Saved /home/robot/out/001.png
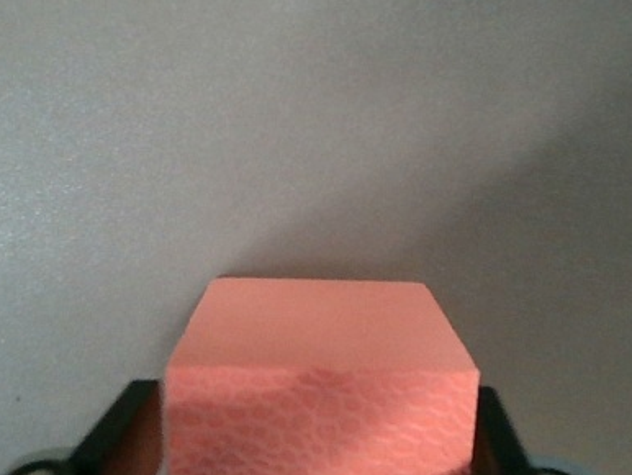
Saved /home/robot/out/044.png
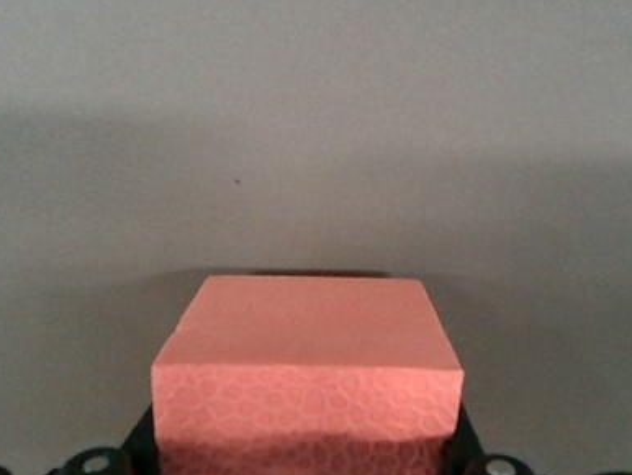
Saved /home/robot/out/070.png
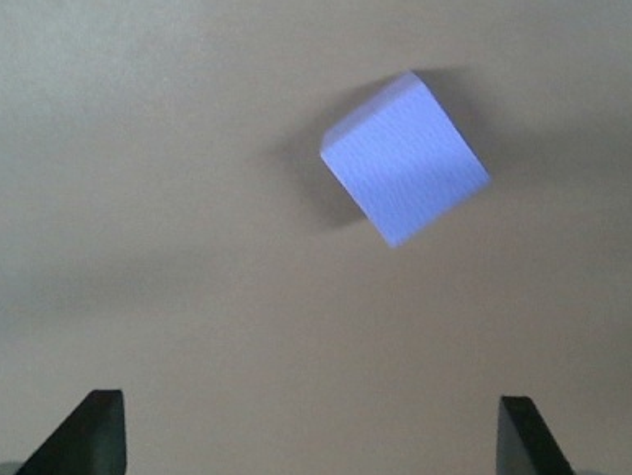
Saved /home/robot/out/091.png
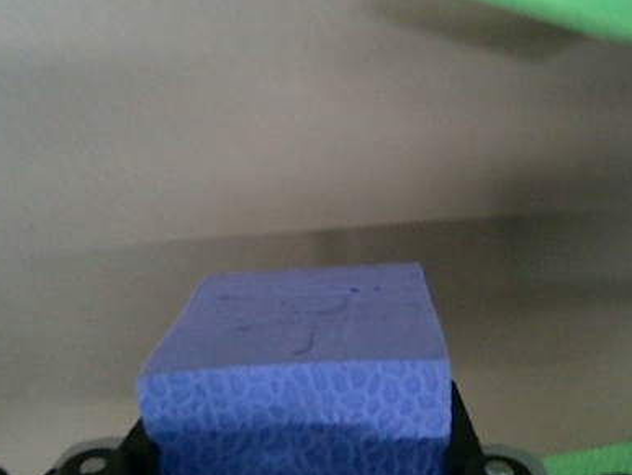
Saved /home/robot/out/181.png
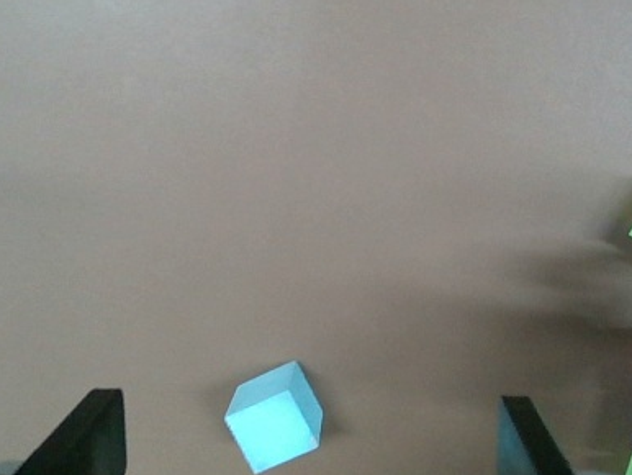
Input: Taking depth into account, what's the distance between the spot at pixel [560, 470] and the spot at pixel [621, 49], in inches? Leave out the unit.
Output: 19.4
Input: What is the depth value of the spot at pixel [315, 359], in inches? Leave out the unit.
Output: 23.7
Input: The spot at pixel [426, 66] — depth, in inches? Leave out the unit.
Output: 20.8
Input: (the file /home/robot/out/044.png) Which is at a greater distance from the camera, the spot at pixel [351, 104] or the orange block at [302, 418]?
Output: spot at pixel [351, 104]
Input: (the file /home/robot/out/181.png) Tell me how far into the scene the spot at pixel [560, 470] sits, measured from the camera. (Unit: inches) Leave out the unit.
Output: 4.7
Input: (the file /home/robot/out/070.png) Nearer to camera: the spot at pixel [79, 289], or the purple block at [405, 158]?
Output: purple block at [405, 158]
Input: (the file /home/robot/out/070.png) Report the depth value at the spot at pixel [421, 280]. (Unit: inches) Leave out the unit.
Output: 15.3
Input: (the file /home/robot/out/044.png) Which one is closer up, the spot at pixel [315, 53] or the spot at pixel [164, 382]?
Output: spot at pixel [164, 382]
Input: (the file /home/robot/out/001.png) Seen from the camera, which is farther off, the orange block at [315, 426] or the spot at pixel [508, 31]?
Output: spot at pixel [508, 31]
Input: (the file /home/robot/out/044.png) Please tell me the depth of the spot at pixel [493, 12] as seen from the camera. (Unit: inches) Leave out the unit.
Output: 6.7
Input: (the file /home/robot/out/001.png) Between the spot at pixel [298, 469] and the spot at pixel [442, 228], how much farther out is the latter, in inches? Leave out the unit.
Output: 2.1
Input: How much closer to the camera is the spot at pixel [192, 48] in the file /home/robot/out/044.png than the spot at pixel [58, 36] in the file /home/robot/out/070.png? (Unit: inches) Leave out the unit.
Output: 6.8
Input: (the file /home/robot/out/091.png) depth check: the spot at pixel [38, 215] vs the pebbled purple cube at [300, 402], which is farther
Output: spot at pixel [38, 215]
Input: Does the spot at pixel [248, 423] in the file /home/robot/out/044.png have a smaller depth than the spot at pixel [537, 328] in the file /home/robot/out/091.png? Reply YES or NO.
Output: YES
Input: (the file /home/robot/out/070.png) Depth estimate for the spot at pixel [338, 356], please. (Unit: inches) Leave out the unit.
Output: 16.1
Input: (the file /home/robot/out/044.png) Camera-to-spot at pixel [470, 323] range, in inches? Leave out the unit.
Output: 7.9
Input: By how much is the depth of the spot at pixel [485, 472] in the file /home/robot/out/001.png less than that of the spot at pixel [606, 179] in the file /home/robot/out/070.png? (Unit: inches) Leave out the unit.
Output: 9.1
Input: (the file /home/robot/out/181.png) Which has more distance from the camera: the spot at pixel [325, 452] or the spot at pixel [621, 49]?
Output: spot at pixel [325, 452]
